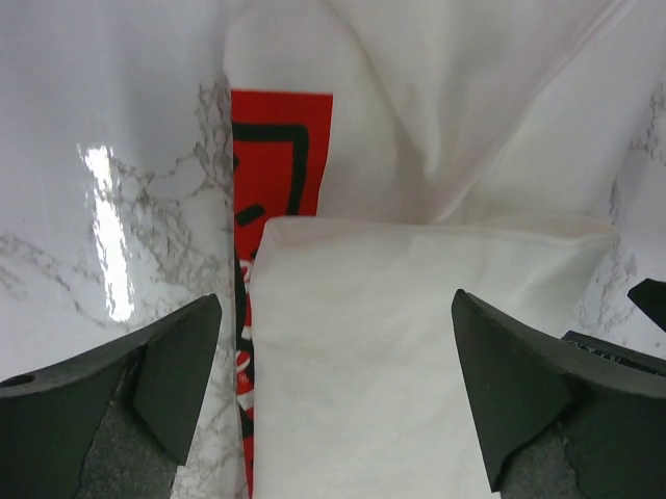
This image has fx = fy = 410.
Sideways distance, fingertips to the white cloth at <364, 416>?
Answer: Just about 0.6 in to the right.
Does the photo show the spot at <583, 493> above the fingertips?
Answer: No.
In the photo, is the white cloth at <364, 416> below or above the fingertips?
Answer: In the photo, the white cloth at <364, 416> is below the fingertips.
